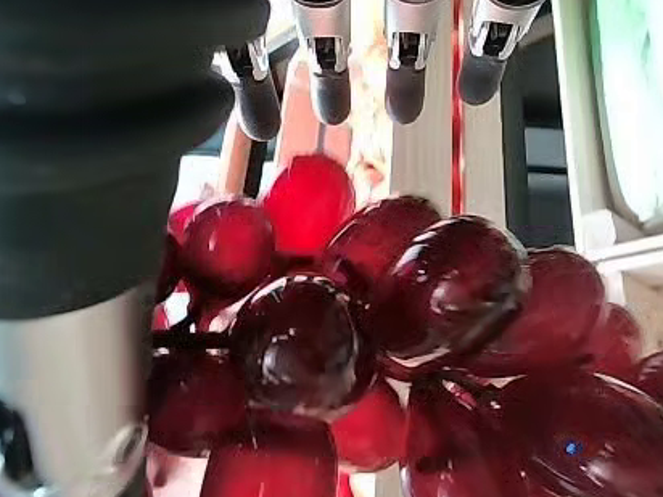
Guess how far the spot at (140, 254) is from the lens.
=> About 72 millimetres
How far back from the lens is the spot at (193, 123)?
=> About 68 millimetres
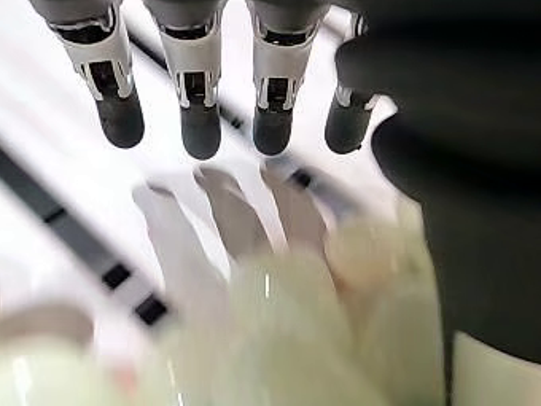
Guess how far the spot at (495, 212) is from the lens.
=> About 60 millimetres
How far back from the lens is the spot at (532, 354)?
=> About 68 millimetres
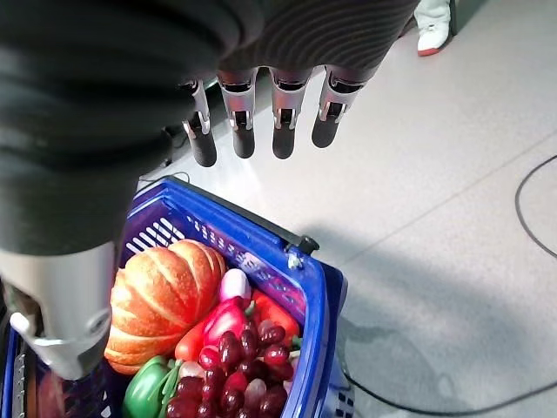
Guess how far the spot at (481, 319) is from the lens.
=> About 530 millimetres
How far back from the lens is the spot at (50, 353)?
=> About 71 millimetres
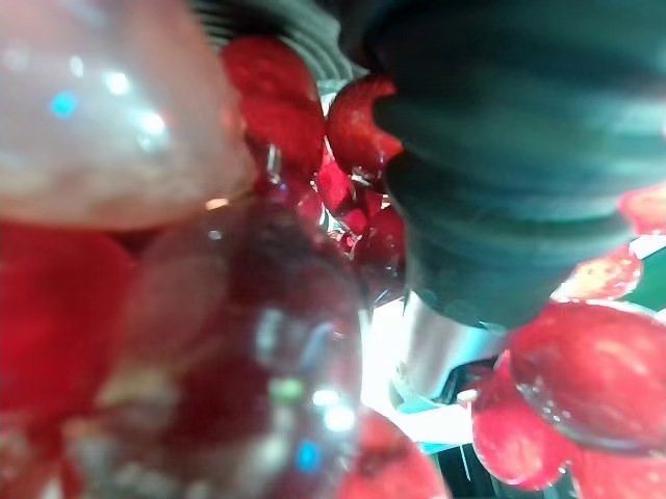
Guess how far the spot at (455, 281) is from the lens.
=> About 70 millimetres
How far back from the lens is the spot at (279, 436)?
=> About 65 millimetres
